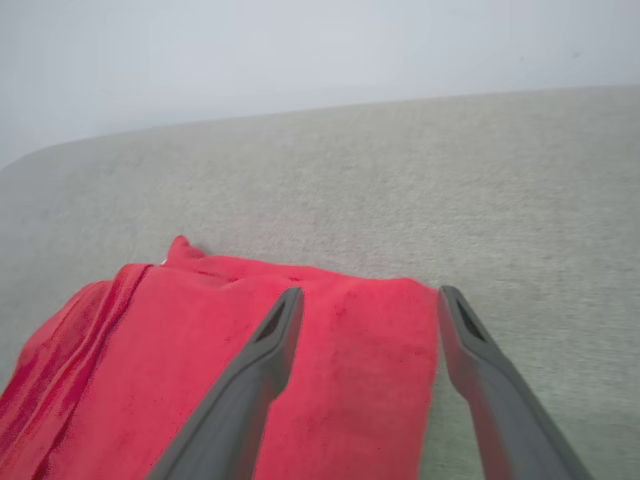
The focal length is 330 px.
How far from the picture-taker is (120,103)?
2.083 feet

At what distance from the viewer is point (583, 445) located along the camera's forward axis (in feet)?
0.405

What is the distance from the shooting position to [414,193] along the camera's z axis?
0.762 feet

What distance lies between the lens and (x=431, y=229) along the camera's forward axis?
0.208m

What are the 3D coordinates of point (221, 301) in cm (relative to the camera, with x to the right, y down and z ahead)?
(-5.3, 3.3, 18.6)

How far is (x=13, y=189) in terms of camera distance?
0.495 meters

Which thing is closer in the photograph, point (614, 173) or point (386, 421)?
point (386, 421)

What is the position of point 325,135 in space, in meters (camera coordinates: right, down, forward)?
(0.005, -0.101, 0.317)

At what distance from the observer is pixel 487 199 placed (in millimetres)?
209

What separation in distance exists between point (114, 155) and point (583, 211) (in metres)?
0.496

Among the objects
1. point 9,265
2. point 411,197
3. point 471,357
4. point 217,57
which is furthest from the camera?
point 217,57

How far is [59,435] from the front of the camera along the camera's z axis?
0.171 meters

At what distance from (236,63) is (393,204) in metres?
0.415

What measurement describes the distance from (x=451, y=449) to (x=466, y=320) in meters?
0.096

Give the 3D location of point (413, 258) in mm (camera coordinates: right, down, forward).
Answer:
(58, 12, 199)

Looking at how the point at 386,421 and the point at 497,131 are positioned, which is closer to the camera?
the point at 386,421

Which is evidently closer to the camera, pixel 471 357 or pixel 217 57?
pixel 471 357

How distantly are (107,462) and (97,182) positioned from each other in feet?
1.109

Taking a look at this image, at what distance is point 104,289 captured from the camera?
22.4 centimetres

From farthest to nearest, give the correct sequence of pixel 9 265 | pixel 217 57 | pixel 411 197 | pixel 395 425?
pixel 217 57 > pixel 9 265 > pixel 411 197 > pixel 395 425

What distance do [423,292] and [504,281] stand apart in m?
0.055

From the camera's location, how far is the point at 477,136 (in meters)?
0.253

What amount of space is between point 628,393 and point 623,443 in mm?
21
